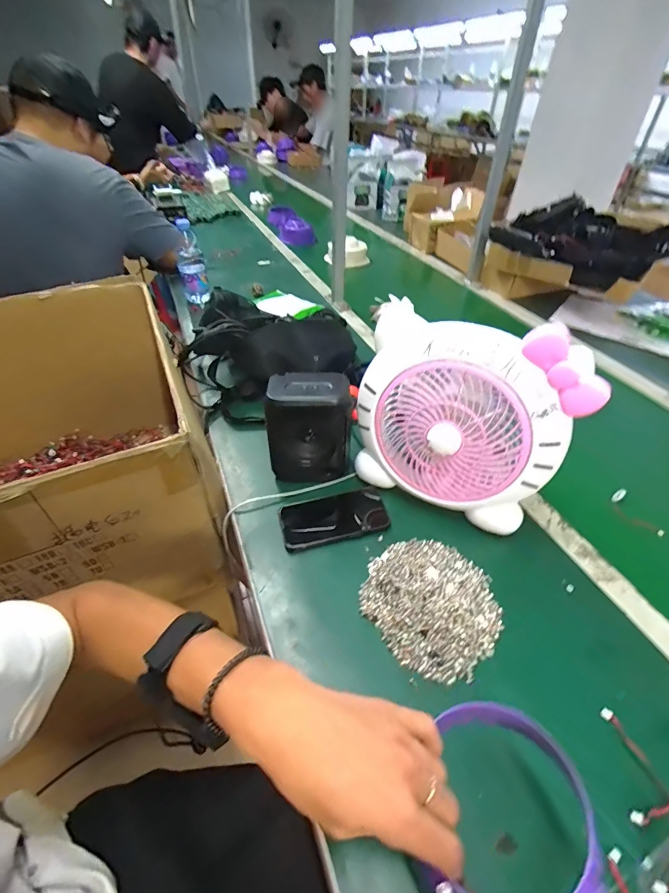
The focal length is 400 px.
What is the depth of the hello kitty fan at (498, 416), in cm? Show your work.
Edges: (370, 361), (604, 406)
Actual size: about 29.8 cm
Size in pixels = sqrt((604 - 370)^2 + (406 - 361)^2) = 238 px
Distance = focal length * actual size / size in pixels = 400 * 29.8 / 238 = 50.1 cm
